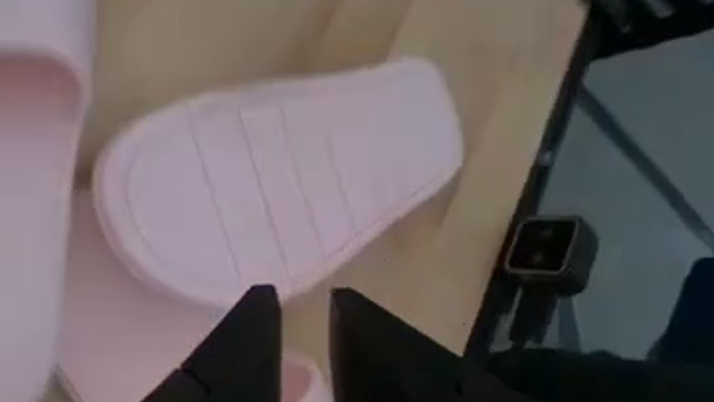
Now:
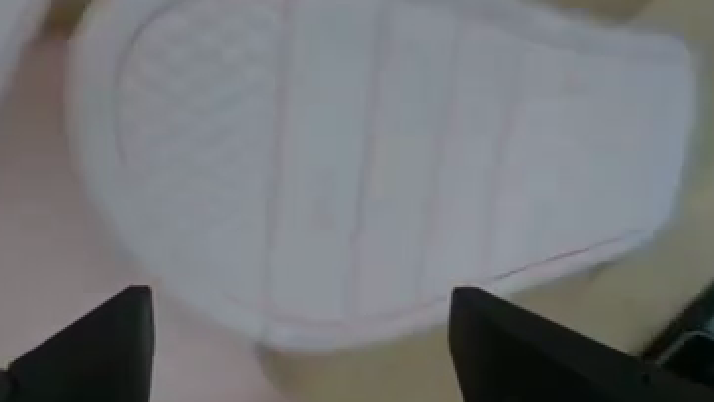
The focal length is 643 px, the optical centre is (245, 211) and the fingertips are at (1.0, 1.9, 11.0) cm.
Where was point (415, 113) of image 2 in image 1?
[278, 155]
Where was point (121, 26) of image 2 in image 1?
[120, 175]
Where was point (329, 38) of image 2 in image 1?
[219, 138]
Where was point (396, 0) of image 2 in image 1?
[247, 109]
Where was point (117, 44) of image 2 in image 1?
[121, 184]
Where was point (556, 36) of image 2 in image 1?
[339, 90]
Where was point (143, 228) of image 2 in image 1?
[174, 275]
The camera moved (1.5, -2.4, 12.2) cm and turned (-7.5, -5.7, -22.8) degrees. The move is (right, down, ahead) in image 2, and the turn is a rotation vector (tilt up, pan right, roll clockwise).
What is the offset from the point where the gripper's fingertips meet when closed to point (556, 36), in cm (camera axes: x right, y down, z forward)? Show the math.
Same point in image 1: (339, 90)
Lens distortion: small
Without the rotation = (339, 90) rotated by (7.5, 5.7, 22.8) degrees = (467, 61)
Disparity in x = 467 − 556 = -89 px
Pixels from centre = 467 − 245 = 222 px
Depth = (focal length × move right − pixels from centre × move ahead) ÷ disparity = (643 × 1.5 − 222 × 12.2) ÷ (-89) = (964.5 − 2708.4) ÷ (-89) = -1743.9 ÷ (-89) = 19.6 cm
Right of the camera = (x − centre x) × depth ÷ focal length = (556 − 245) × 19.6 ÷ 643 = 9.5 cm
Down from the camera = (y − centre y) × depth ÷ focal length = (36 − 211) × 19.6 ÷ 643 = -5.3 cm
From the fingertips = (right, down, depth) − fingertips = (9.5, -5.3, 19.6) − (1.0, 1.9, 11.0) = (8.5, -7.2, 8.6) cm
Is that point where the fingertips would close? no
